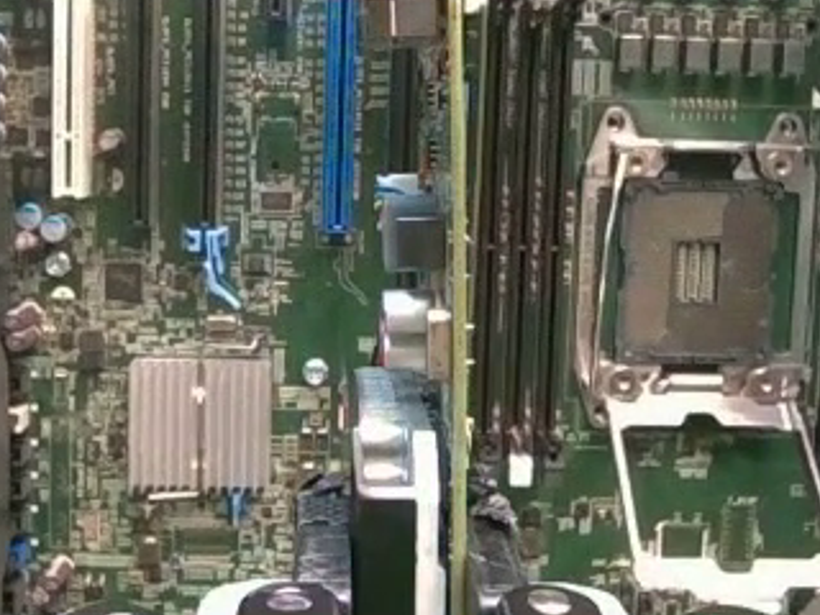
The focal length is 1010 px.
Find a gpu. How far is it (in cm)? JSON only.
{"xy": [403, 524], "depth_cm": 12.4}
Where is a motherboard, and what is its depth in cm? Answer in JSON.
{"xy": [252, 98], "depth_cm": 31.7}
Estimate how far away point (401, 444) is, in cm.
13.4
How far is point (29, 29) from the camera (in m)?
0.31
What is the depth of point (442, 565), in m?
0.13
